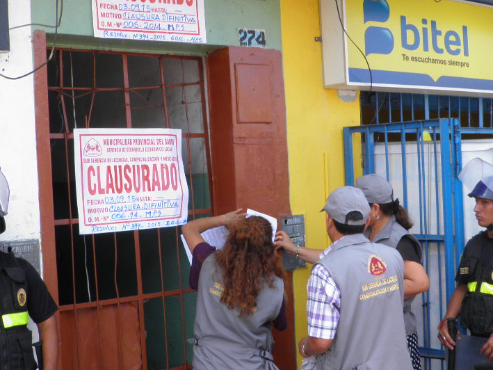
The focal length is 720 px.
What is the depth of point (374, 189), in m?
3.44
